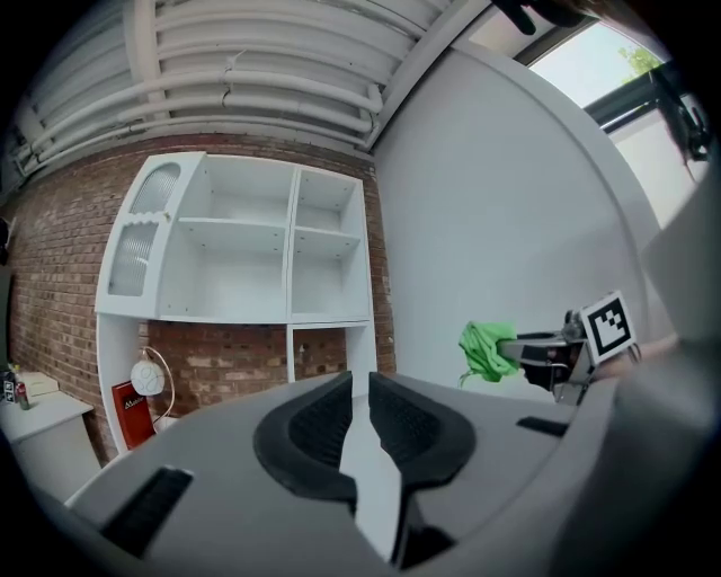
Out of the spot at pixel (430, 286) and the spot at pixel (453, 326), the one further from the camera is the spot at pixel (430, 286).
The spot at pixel (377, 404) lies at roughly 10 centimetres from the camera.
The camera sees the spot at pixel (406, 370) at a depth of 90 centimetres.
A string stretched from the spot at pixel (291, 356) to the spot at pixel (406, 370) would measure 69 centimetres.
